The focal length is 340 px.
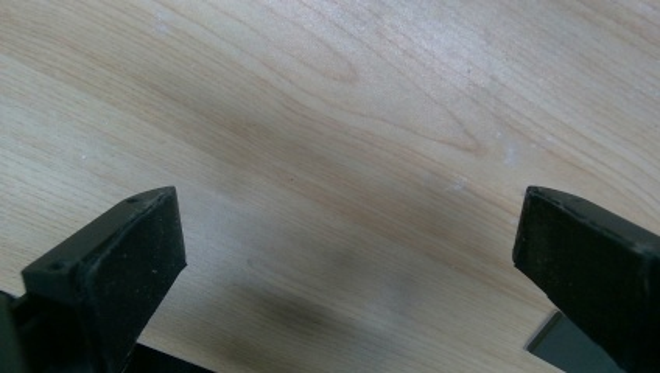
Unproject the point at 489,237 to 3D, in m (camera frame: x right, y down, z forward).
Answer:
(0.058, 0.018, 0.122)

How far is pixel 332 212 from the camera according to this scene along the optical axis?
0.118 metres

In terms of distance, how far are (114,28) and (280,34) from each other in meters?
0.050

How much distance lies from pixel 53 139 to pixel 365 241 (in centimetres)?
10.9

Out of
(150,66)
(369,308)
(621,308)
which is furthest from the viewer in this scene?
(369,308)

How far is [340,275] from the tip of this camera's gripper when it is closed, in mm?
29

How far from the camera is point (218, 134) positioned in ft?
0.362

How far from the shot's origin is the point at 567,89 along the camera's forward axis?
11.0 cm

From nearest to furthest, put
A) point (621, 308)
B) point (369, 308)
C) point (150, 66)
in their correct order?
point (621, 308) → point (150, 66) → point (369, 308)

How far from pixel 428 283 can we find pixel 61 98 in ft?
0.455

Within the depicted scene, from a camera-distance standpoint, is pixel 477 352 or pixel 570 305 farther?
pixel 477 352

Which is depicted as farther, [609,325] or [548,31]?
[548,31]

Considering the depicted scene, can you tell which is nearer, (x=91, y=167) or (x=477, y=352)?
(x=91, y=167)

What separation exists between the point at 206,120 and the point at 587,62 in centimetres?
12.5

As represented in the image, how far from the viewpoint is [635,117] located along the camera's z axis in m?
0.113

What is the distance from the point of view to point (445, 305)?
0.128m

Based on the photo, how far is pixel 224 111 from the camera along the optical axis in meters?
0.109

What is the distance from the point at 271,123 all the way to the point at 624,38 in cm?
11.6

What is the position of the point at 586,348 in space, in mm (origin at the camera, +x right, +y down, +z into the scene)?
(101, 64, 133)

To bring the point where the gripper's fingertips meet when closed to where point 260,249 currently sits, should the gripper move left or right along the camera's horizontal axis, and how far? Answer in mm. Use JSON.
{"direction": "left", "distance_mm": 33}

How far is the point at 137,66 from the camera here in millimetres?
105

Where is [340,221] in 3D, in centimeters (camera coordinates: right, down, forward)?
(0.4, 1.2, 11.9)

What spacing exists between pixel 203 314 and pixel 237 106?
0.256 feet

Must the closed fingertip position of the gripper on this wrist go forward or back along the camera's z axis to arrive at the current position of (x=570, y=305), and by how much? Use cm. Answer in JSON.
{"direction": "back", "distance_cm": 3.9}

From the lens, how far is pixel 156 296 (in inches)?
2.88

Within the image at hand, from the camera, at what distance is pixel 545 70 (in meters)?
0.109

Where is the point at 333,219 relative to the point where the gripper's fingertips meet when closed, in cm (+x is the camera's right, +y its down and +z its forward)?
(-0.7, 0.5, 0.6)
